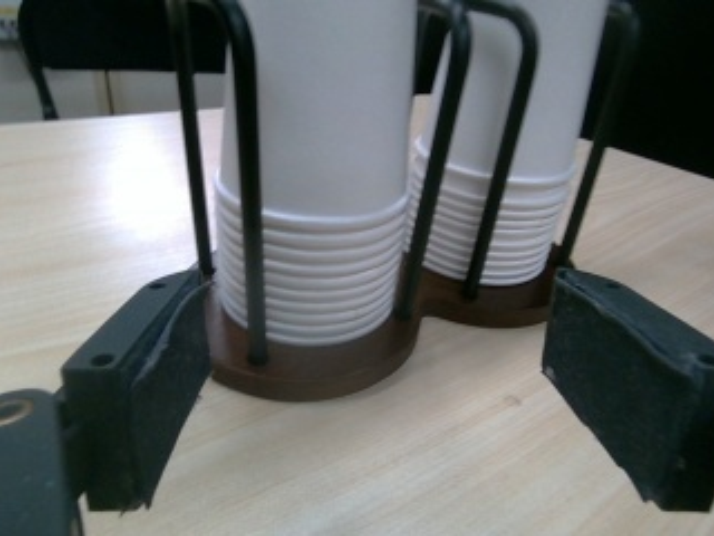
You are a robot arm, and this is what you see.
When you look at this picture and think about how far things are from the camera, which would you say is nearer, the holder located at (324, 362) or the cups located at (320, 168)? cups
Checking: how far is the point at (103, 438) from my camera right now, in inches? 2.5
Not the pixel distance, the real one: how far is the holder located at (324, 362) from the cups located at (320, 168), in inches? 2.8
For the point at (150, 298) and the point at (45, 242), which is farther from the camera? point at (45, 242)
Estimate the camera's range to the point at (364, 213). Measure in inches. 6.5
